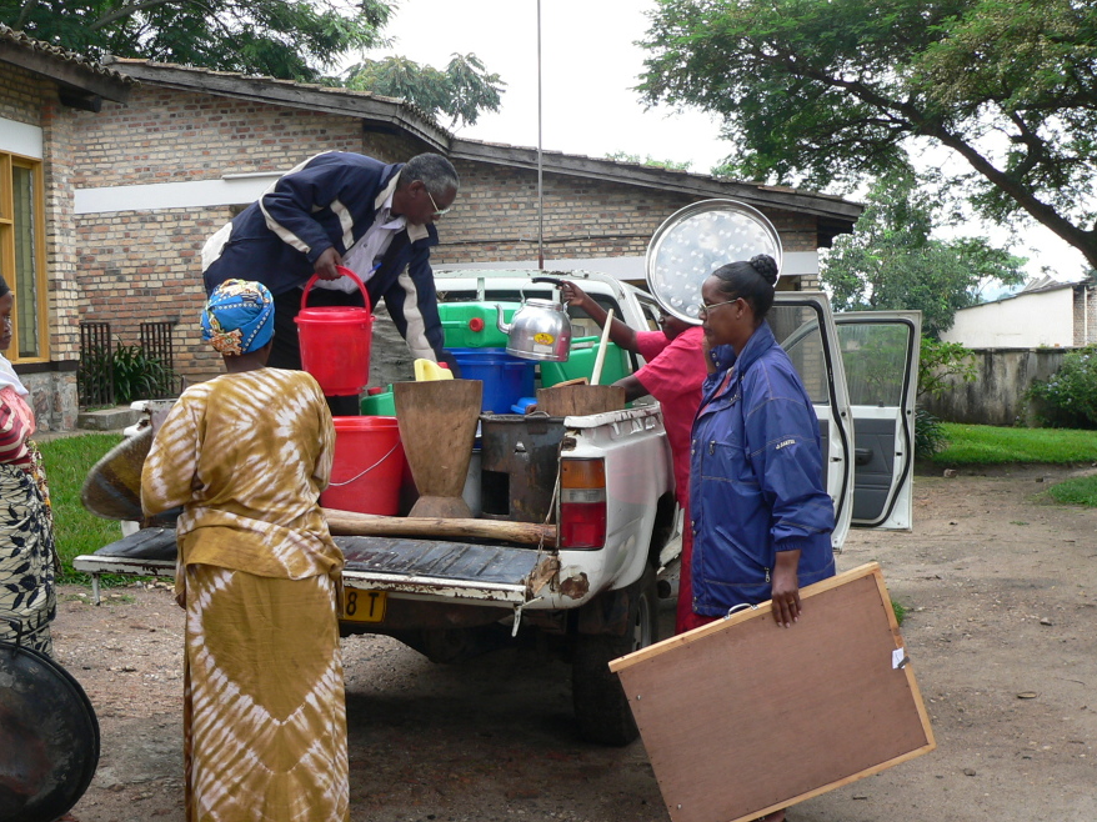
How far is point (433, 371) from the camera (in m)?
4.664
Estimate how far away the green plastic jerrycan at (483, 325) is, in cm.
542.6
